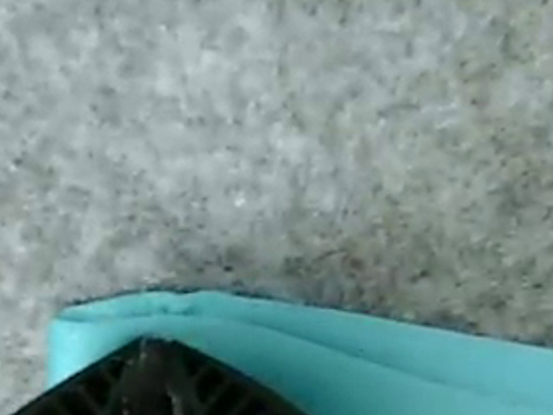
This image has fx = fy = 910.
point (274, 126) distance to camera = 11.1 centimeters
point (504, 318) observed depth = 12.5 centimeters
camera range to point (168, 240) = 11.4 centimeters
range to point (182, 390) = 11.0 centimeters
